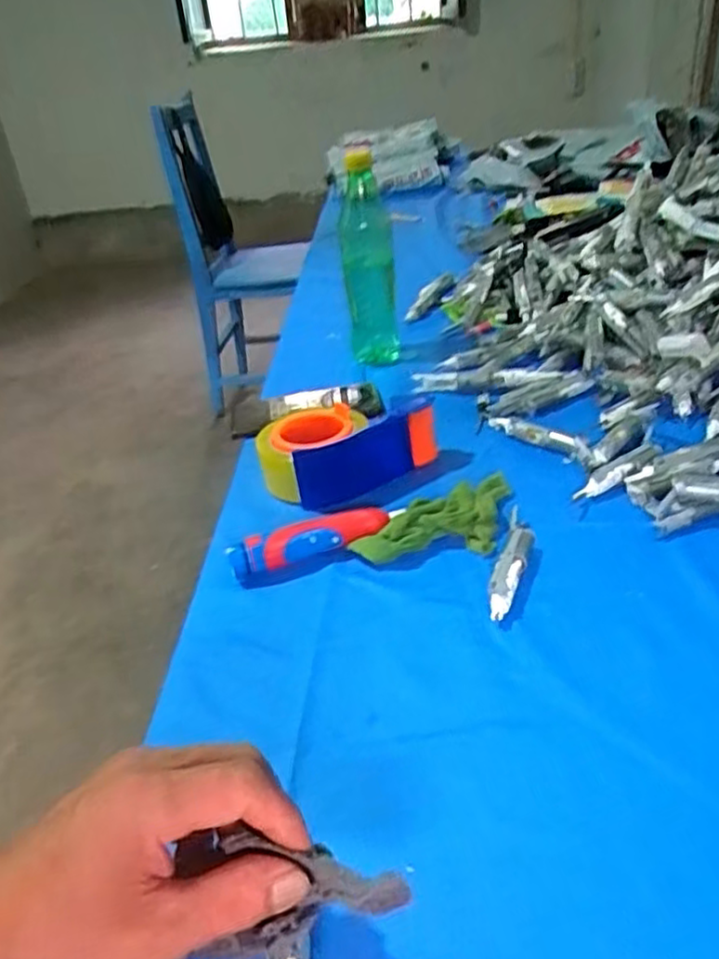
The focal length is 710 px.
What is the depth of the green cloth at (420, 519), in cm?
57.2
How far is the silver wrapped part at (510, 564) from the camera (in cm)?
52.8
